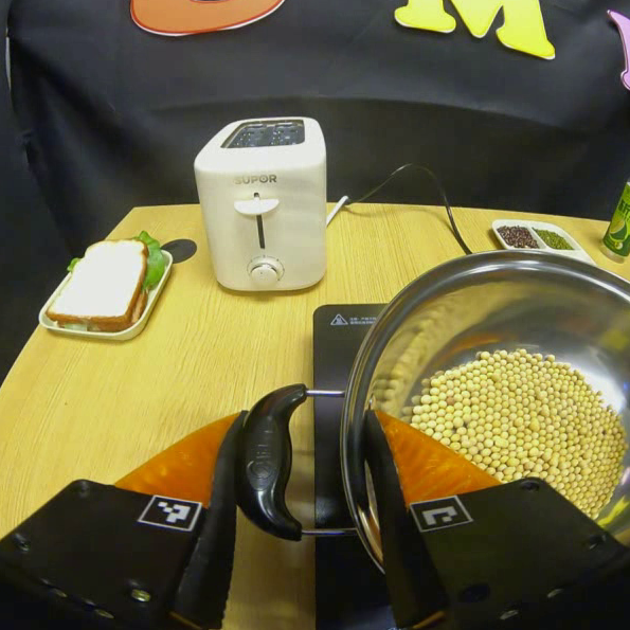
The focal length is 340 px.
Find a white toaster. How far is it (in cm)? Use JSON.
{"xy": [264, 159], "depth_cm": 25.9}
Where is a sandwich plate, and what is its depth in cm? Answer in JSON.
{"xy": [52, 326], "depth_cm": 26.4}
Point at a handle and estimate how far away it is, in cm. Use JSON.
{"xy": [264, 434], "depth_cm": 11.6}
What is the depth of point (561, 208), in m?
0.60
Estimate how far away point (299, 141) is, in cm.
29.4
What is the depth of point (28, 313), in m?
0.47
